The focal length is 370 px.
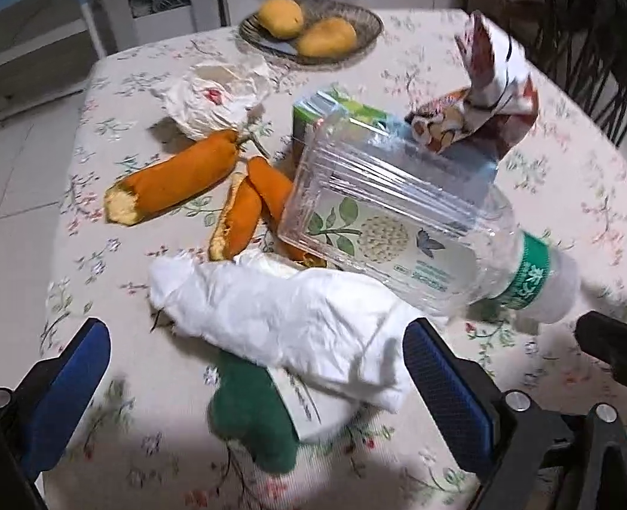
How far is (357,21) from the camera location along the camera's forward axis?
1.110ft

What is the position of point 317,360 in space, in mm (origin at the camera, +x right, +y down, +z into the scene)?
(2, 39, 132)

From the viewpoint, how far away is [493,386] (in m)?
0.080

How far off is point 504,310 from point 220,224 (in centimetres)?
16.8

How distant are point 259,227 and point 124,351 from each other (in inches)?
4.12

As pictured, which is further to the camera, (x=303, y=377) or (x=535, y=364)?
(x=535, y=364)

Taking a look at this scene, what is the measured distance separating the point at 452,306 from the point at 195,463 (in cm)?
13.8

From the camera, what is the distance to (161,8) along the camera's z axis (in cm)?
90.2

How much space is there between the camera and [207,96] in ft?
0.797

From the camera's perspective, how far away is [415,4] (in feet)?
3.729

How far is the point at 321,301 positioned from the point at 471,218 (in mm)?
73

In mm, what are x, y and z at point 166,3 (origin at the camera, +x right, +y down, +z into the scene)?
(-438, -788, 896)

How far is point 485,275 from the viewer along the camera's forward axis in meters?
0.153

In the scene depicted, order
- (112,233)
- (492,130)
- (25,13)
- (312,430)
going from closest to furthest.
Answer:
(312,430), (492,130), (112,233), (25,13)

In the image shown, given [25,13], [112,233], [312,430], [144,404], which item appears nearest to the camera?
[312,430]

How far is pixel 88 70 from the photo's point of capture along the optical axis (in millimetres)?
1077

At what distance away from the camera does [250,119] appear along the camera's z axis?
259 mm

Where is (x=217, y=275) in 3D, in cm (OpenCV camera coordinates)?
(-3.9, 0.9, 14.9)

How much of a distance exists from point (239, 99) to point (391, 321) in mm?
193

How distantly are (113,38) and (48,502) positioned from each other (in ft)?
4.248

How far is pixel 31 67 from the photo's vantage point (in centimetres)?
98.9

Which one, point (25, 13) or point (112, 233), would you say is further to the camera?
point (25, 13)

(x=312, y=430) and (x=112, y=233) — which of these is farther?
(x=112, y=233)
